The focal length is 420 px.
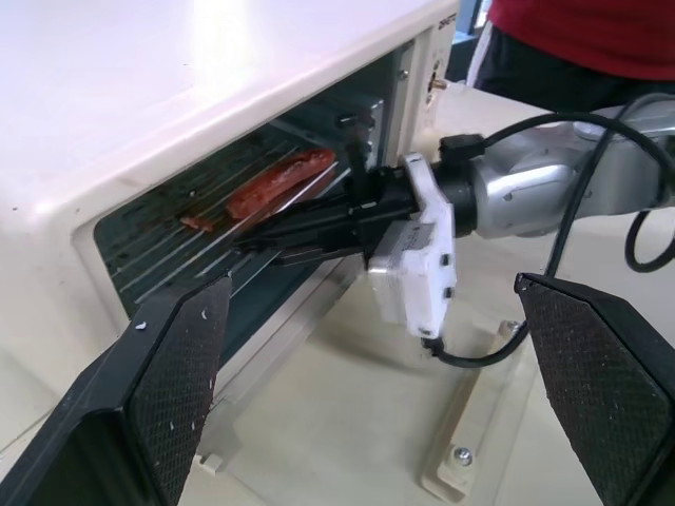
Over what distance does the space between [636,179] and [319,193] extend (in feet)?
0.65

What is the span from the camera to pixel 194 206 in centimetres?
29.2

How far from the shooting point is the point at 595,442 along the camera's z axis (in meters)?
0.07

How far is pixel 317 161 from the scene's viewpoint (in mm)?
317

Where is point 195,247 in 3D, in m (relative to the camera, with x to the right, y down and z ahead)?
(-0.092, -0.005, 0.269)

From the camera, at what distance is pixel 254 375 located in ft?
0.88

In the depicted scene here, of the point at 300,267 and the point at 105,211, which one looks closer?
the point at 105,211

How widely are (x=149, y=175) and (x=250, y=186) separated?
164 mm

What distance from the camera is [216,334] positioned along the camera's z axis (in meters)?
0.09

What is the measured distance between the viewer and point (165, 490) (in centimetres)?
6.6

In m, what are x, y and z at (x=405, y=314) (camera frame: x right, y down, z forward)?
(0.031, 0.028, 0.194)

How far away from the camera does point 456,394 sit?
0.27 meters

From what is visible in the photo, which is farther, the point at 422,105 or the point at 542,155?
the point at 422,105

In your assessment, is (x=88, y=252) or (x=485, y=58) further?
(x=485, y=58)

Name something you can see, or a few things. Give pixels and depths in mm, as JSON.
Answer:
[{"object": "sausage tray", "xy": [248, 226], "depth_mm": 279}, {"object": "red-brown sausage", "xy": [280, 180], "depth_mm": 296}]

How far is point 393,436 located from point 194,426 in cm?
19.8

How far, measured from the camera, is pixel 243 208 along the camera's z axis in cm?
27.8

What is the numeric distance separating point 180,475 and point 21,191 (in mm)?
92
